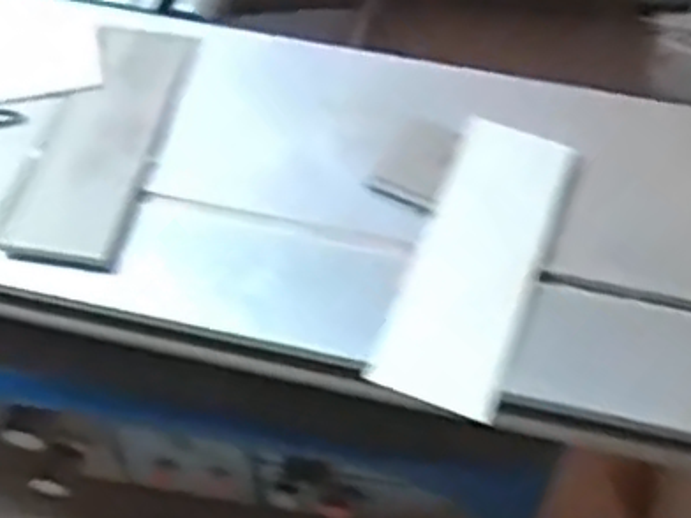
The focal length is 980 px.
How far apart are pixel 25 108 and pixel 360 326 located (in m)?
0.409

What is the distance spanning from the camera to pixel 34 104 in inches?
37.13

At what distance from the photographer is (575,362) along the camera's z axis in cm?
78.7

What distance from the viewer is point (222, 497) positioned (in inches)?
43.99

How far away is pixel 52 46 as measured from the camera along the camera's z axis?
1002 mm

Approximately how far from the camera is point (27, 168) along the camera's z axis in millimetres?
898

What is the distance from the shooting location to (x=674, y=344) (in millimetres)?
797

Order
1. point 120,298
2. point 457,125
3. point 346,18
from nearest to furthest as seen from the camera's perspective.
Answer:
point 120,298 < point 457,125 < point 346,18

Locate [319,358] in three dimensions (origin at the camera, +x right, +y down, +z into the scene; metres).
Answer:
(-0.020, 0.080, 0.784)

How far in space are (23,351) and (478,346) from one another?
42.4 cm

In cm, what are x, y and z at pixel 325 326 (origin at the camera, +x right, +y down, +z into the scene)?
(-1.6, 5.4, 78.7)

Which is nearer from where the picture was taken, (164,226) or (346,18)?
(164,226)

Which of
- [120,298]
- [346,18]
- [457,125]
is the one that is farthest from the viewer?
[346,18]

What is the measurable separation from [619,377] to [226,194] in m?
0.371

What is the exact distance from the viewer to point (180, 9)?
42.73 inches

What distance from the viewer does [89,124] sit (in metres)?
0.932

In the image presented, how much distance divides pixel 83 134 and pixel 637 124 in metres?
0.520

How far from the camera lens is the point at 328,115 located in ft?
3.047

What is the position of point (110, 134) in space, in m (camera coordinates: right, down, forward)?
(-0.222, -0.117, 0.922)

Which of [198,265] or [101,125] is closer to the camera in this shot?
[198,265]

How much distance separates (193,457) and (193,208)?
1.046ft

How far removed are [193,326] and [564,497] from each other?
1.749 ft

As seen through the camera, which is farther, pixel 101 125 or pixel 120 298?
pixel 101 125
